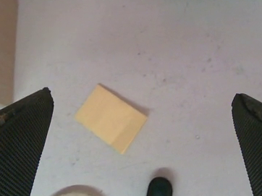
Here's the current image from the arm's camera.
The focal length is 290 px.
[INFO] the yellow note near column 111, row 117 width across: 5.2 centimeters
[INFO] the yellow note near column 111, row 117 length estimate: 7.6 centimeters
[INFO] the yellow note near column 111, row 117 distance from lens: 34.7 centimeters
